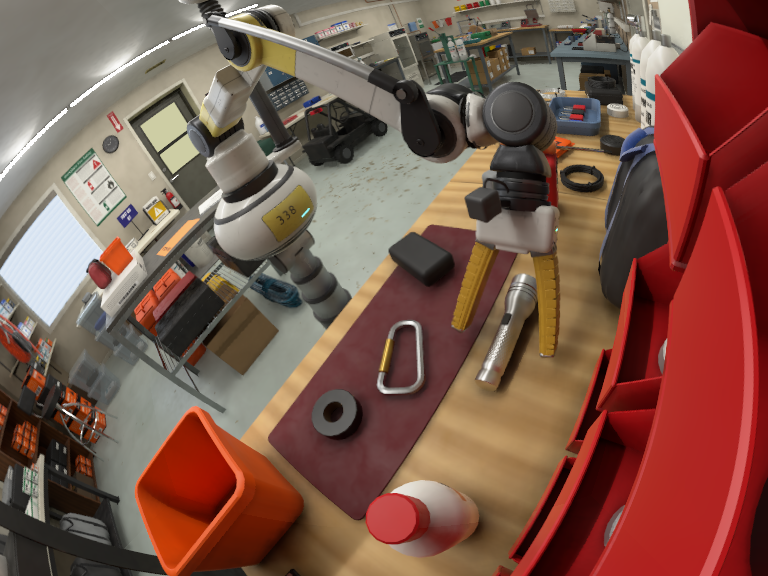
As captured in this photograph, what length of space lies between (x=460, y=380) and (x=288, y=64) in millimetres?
495

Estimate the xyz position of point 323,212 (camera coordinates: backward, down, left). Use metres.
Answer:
(-2.948, -0.751, 0.602)

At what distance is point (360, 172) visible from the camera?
3.320 m

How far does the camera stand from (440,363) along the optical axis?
1.306 feet

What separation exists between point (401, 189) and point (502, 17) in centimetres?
643.2

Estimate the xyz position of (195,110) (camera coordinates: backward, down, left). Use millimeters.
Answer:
(-3248, -2505, 2660)

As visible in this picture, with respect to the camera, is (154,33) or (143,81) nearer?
(154,33)

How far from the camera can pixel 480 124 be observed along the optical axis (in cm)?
27.9

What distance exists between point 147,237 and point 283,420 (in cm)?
354.6

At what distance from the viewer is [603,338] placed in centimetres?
32.7

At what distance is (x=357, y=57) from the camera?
181.74 inches

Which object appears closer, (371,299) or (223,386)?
(371,299)

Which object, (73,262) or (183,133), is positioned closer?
(73,262)

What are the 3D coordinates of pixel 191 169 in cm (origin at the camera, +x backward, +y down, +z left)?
(-363.5, -172.9, 280.9)

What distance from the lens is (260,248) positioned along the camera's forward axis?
75.6cm

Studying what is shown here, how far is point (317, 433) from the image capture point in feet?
1.272

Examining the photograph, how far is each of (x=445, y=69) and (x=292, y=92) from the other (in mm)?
2397

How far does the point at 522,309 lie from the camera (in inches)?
14.58

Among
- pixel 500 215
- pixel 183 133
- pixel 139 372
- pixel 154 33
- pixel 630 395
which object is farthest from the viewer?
pixel 183 133

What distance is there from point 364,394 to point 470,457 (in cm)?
16.9

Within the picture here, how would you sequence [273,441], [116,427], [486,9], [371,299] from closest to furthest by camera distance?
[273,441] → [371,299] → [116,427] → [486,9]

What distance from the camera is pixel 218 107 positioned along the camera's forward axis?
1.635 ft

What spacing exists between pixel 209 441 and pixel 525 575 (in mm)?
398
